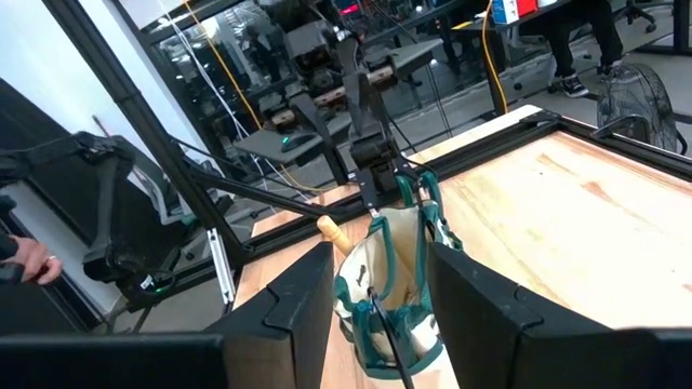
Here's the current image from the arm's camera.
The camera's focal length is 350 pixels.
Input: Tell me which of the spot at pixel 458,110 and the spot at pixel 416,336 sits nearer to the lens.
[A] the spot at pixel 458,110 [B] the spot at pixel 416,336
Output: [B]
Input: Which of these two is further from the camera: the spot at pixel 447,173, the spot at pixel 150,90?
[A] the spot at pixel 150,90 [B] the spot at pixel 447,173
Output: [A]
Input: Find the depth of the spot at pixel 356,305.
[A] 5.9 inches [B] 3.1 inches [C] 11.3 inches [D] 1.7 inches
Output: [C]
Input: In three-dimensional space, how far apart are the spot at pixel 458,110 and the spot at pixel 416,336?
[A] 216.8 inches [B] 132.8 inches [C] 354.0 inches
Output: [B]
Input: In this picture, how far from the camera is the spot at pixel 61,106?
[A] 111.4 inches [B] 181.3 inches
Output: [A]
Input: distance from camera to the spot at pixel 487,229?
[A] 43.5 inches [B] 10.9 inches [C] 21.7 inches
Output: [C]
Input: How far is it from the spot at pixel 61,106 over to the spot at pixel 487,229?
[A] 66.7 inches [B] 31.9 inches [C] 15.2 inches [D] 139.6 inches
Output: [D]
